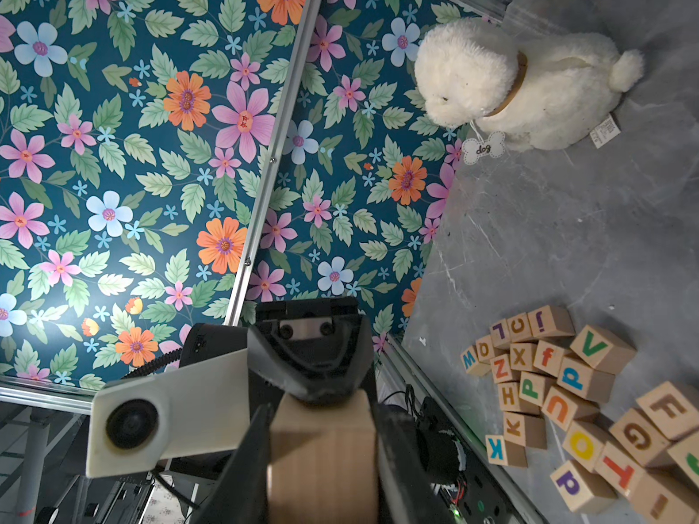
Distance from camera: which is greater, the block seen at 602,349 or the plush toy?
The plush toy.
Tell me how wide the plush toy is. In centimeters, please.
13.2 cm.
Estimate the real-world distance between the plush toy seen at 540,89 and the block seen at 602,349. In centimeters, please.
26.2 cm.
